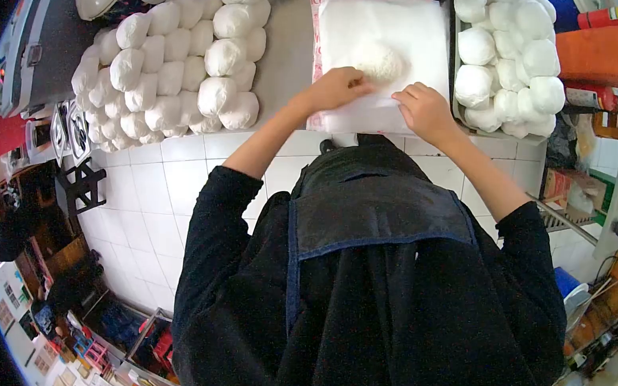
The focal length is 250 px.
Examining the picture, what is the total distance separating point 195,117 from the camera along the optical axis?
0.437 m

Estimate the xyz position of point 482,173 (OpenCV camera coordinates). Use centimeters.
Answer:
(28.2, -3.0, 32.7)

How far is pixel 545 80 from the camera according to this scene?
0.236 metres

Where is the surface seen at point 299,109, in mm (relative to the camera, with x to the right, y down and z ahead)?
(-17, -127, 358)

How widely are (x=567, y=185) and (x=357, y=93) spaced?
1.460m

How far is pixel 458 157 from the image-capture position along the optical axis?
0.339 metres

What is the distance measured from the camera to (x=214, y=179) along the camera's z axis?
0.344m

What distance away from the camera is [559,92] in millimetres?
229

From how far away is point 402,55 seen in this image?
0.386 metres

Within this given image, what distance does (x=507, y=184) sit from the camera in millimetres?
315

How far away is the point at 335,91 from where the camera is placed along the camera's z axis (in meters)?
0.360

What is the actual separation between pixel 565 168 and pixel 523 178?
1.077 feet

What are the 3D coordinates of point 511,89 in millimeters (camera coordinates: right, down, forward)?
(374, -198, 311)

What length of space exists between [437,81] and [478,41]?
12.2 centimetres

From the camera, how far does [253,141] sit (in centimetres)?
35.1

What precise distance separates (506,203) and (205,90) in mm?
578

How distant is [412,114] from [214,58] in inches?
14.01

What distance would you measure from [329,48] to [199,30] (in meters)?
0.264
